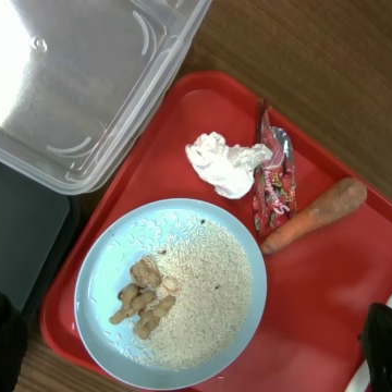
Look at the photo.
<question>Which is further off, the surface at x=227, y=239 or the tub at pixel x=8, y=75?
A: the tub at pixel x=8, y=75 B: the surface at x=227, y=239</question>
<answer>B</answer>
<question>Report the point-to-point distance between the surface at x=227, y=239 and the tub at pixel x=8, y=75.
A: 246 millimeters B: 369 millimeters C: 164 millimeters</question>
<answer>A</answer>
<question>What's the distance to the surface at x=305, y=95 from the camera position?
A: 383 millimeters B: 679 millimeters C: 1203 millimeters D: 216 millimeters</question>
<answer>A</answer>
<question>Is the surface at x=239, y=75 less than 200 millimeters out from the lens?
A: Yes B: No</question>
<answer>B</answer>
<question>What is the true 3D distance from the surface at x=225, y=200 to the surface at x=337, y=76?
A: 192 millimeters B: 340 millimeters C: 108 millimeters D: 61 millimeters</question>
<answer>A</answer>
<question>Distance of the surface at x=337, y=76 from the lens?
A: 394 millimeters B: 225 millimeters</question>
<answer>A</answer>
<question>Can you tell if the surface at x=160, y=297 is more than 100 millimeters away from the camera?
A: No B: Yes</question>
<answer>B</answer>
